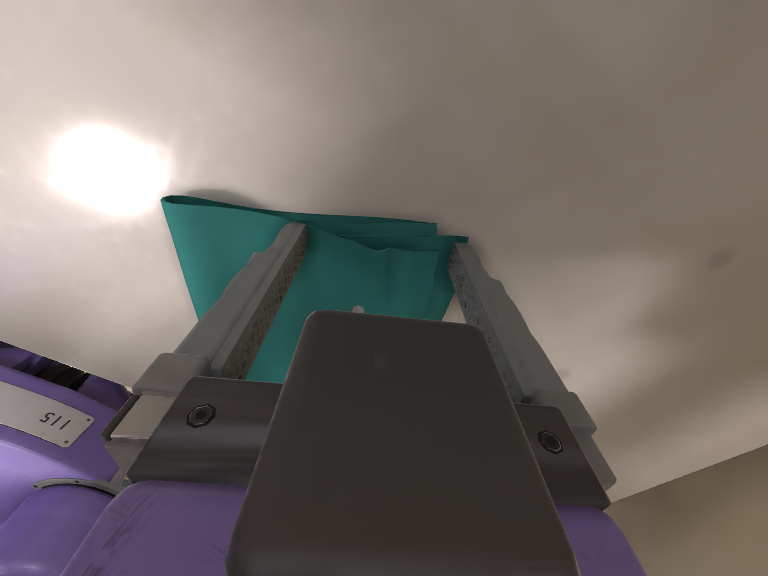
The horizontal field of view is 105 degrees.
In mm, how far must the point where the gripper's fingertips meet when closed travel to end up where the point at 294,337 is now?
90

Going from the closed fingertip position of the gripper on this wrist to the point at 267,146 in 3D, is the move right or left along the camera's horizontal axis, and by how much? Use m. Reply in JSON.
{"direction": "left", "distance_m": 0.054}

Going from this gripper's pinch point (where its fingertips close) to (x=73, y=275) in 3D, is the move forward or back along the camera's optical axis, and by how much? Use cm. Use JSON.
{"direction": "forward", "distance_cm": 2.0}

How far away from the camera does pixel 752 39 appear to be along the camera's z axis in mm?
116

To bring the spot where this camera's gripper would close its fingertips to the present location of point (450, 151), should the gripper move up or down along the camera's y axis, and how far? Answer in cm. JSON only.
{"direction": "up", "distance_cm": 4.2}

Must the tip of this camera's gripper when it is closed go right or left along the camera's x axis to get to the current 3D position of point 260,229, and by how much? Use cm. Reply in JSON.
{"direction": "left", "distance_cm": 6.4}

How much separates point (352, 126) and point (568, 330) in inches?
7.22

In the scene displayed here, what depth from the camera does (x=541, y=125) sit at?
0.135 m

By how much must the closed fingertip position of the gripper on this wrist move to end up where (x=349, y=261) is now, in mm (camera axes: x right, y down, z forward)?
(-17, 8, 1)

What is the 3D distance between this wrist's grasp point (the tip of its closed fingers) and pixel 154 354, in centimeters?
19.5

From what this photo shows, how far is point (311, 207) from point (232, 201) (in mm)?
42

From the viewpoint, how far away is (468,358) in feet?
0.148

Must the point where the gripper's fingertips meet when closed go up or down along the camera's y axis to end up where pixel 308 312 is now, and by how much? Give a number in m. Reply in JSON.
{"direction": "down", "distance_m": 0.039}

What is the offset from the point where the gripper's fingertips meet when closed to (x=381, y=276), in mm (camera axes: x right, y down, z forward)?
(1, 17, 2)

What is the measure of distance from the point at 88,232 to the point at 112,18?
11.0cm

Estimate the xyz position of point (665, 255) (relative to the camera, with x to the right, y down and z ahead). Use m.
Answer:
(0.159, -0.018, 0.167)

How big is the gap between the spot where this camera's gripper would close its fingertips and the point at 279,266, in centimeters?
6.3

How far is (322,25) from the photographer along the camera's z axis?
0.118 m

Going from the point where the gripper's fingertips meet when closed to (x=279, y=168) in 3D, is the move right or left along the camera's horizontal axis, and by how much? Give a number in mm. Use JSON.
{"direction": "left", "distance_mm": 50}

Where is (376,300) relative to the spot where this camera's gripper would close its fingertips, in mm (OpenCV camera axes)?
(-2, 31, 15)
